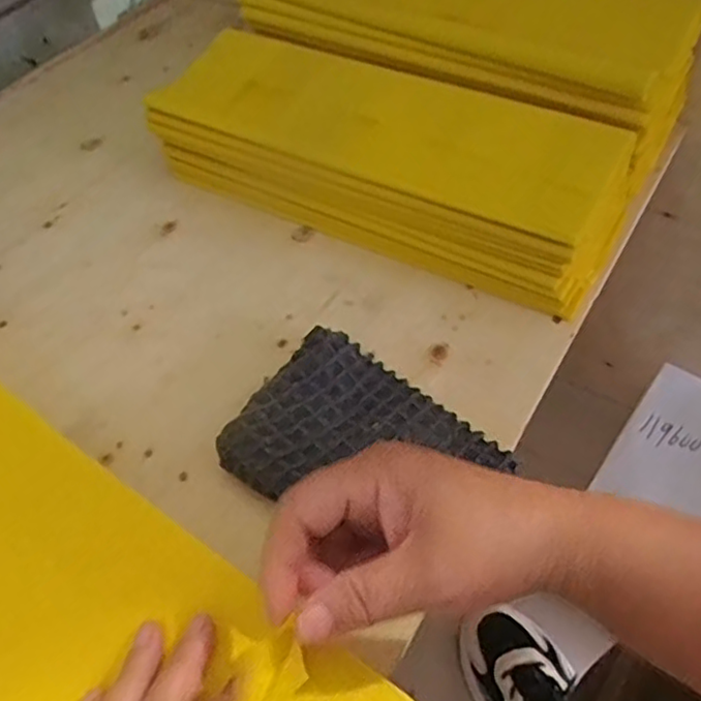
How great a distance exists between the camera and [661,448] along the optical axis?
728 millimetres

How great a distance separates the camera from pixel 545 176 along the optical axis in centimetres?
45.3

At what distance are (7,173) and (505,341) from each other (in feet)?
1.60

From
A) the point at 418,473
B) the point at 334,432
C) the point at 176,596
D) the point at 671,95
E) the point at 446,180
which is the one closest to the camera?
the point at 418,473

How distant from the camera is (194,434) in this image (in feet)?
1.43

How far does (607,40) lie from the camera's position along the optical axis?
516 mm

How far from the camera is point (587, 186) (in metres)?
0.46

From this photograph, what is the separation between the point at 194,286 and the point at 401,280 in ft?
0.52

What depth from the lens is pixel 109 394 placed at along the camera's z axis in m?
0.47

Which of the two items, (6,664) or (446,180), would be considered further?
(446,180)

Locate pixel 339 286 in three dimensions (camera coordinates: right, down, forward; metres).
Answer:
(-0.008, -0.048, 0.507)

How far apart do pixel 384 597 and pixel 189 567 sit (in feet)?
0.33

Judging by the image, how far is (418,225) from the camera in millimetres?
488

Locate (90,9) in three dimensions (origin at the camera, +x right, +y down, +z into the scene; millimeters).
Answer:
(-340, -446, 884)

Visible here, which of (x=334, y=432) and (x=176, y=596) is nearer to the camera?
(x=176, y=596)

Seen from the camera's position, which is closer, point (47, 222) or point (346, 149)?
point (346, 149)

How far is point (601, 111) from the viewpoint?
0.49 metres

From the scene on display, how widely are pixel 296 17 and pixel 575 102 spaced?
258 mm

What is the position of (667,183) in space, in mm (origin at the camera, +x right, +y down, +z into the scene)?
(313, -165, 667)

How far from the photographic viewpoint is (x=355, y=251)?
0.53 metres

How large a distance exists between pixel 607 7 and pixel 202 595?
49.4cm

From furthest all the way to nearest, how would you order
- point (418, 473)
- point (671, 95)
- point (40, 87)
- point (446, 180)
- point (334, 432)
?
point (40, 87) > point (671, 95) > point (446, 180) > point (334, 432) > point (418, 473)

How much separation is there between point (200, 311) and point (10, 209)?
23.0cm
